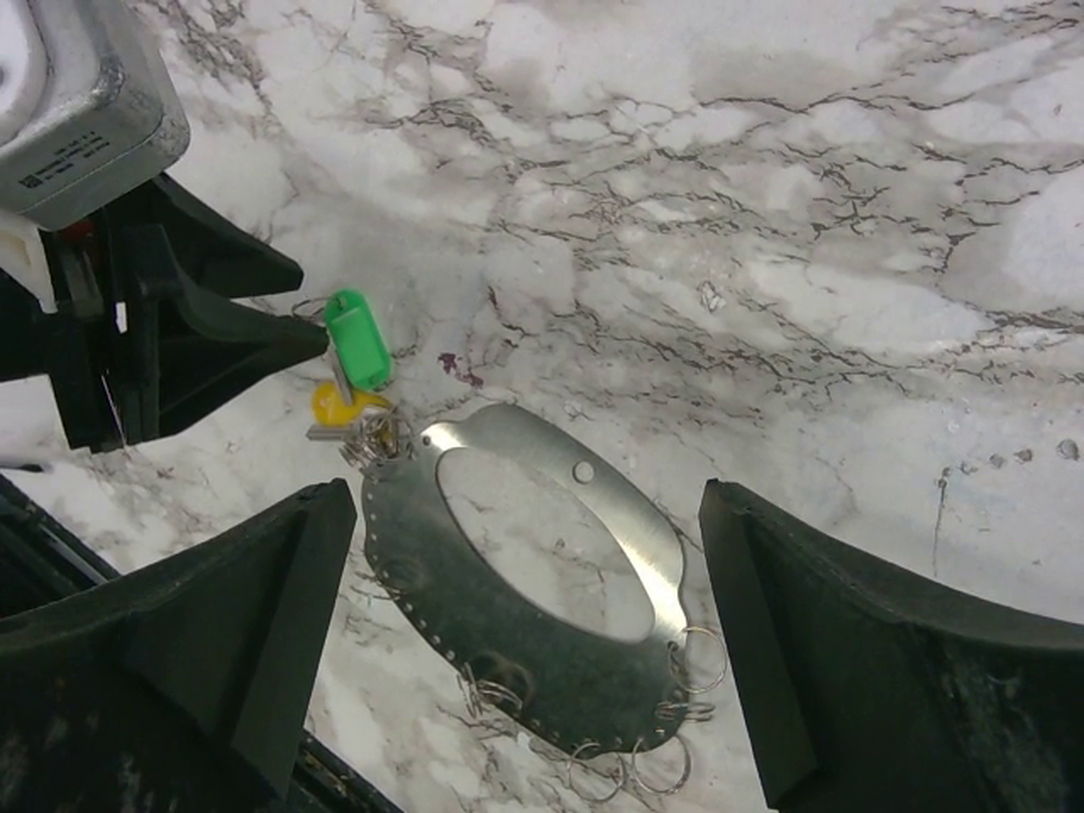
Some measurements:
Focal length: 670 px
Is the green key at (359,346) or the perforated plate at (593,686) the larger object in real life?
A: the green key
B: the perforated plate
B: the perforated plate
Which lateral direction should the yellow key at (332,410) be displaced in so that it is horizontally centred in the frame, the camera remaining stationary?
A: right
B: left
A: right
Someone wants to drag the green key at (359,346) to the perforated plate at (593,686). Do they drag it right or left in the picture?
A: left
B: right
B: right
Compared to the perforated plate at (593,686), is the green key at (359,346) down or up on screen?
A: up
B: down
A: up
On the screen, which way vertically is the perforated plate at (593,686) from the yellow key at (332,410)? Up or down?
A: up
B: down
B: down
